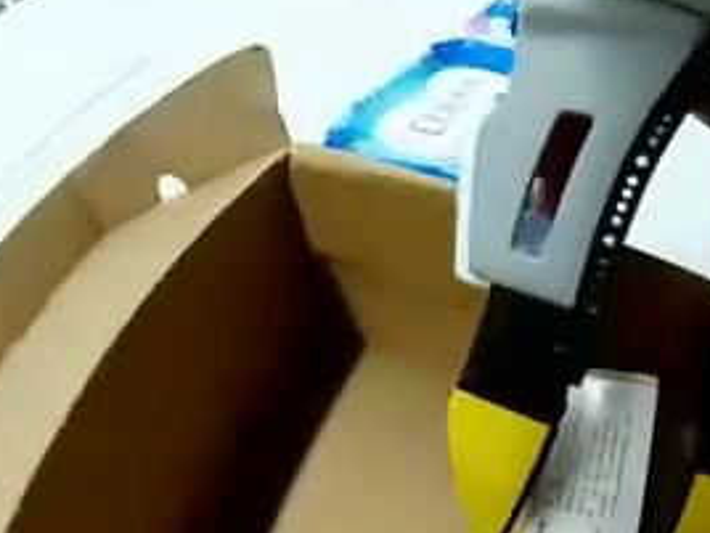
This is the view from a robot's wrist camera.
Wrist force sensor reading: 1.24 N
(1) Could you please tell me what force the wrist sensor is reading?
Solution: The wrist force sensor is reading 1.24 N.
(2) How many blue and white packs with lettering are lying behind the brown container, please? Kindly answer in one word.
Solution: One
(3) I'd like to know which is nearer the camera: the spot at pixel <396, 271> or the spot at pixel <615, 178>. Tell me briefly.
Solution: The spot at pixel <615, 178> is nearer the lens.
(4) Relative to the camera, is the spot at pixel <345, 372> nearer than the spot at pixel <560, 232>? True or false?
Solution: false
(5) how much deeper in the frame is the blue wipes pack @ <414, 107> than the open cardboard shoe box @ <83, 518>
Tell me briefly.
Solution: The blue wipes pack @ <414, 107> sits 17.3 cm further back.
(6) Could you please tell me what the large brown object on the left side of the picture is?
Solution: It is an open cardboard box.
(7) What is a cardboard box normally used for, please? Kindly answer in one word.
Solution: Storage
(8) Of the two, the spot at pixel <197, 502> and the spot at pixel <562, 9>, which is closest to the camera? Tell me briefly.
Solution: Looks like the spot at pixel <562, 9>.
